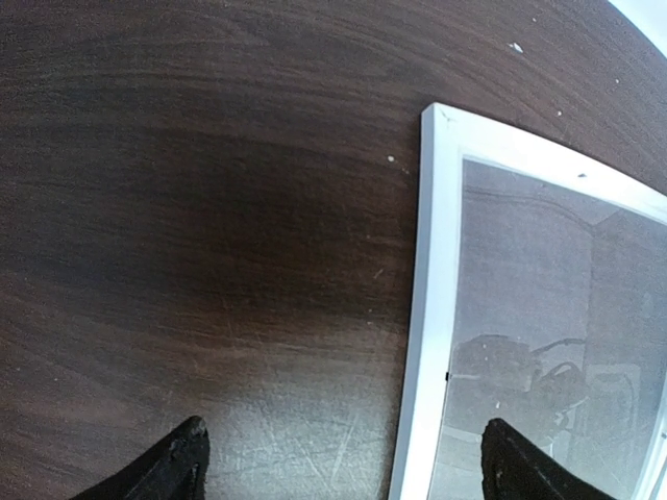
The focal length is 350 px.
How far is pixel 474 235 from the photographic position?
178 mm

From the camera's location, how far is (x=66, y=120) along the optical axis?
128mm

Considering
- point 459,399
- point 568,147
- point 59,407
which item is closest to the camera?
point 59,407

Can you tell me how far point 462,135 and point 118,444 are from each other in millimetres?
232

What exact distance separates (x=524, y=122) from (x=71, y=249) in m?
0.263

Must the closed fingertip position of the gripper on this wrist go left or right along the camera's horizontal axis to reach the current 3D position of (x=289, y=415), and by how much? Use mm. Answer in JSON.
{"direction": "left", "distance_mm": 26}

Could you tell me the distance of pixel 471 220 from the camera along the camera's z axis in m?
0.178

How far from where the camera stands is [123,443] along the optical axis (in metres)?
0.133

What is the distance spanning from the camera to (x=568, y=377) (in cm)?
19.8

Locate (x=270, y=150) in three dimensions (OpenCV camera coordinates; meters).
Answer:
(-0.033, -0.051, 0.154)

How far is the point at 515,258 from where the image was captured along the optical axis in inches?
7.30

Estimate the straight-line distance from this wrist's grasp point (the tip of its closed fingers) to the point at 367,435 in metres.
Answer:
0.079

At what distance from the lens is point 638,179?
0.743 ft

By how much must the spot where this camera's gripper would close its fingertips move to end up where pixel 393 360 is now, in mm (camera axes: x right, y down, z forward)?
(24, -4, 73)

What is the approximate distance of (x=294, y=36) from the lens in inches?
6.18

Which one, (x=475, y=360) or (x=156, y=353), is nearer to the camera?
(x=156, y=353)

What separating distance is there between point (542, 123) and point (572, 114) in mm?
41

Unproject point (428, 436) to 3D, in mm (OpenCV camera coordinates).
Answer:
(44, 89, 159)

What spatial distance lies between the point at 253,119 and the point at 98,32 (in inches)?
4.31

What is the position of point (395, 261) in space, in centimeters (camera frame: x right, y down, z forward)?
(2.6, 0.1, 16.7)

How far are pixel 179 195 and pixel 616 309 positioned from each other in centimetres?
30.0

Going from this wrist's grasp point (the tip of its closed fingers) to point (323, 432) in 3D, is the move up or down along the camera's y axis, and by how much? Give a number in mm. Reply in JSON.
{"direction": "down", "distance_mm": 31}

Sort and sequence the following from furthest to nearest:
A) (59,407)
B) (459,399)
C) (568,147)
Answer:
(568,147) → (459,399) → (59,407)

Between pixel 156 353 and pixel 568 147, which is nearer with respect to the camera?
pixel 156 353

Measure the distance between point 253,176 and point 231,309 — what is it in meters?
0.060

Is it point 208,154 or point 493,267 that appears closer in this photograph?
point 208,154

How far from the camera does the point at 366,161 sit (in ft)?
0.540
